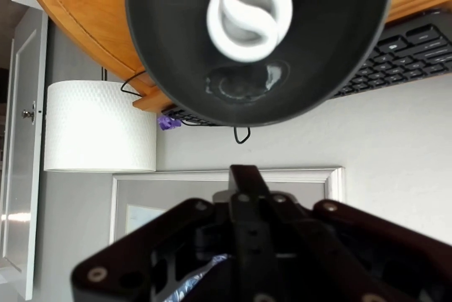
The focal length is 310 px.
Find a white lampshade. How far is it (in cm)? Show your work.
Position in the image: (101, 125)
Opposite edges: (99, 171), (102, 80)
Apparent span = √((102 − 99)² + (171 − 80)²) = 91 px
Real span ≈ 23.7 cm
Depth = focal length × real span / apparent span = 310 × 23.7 / 91 = 80.7 cm
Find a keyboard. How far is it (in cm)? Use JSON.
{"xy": [401, 52], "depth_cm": 29.9}
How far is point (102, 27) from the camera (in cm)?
56.0
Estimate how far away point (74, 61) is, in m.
1.91
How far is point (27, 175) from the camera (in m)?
2.11
